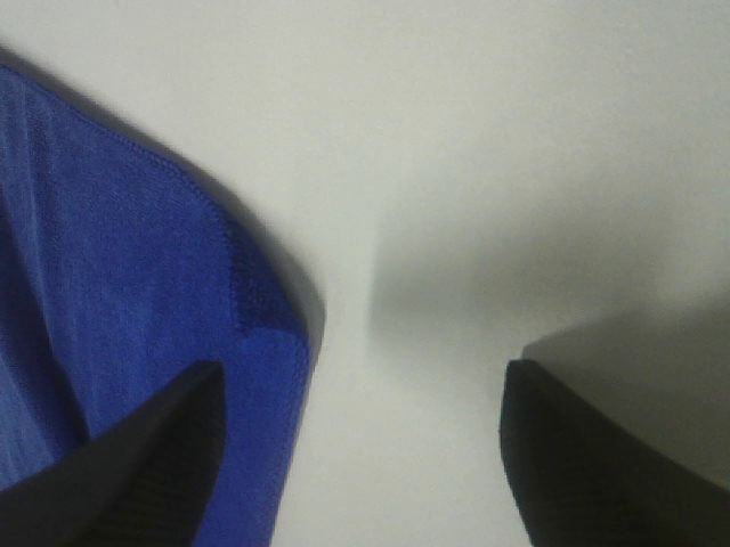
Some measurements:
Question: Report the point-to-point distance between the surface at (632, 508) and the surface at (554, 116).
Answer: I'd say 2.8 inches.

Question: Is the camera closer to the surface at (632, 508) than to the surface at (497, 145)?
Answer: Yes

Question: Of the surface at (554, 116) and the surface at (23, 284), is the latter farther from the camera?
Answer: Yes

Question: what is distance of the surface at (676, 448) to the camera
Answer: The depth is 4.5 inches.

